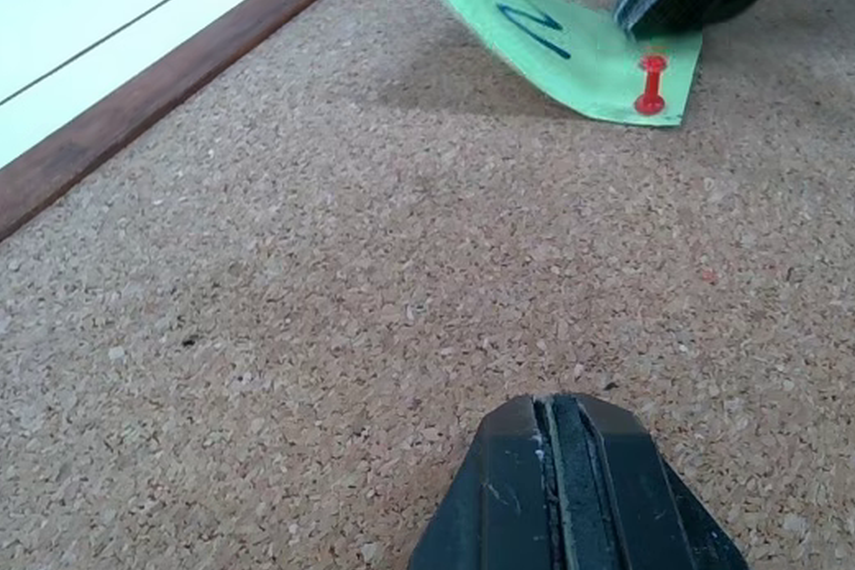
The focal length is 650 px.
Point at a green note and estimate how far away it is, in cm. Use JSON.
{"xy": [570, 51], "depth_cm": 17.7}
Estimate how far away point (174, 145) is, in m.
0.158
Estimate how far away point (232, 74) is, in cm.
17.8
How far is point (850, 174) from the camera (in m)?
0.148
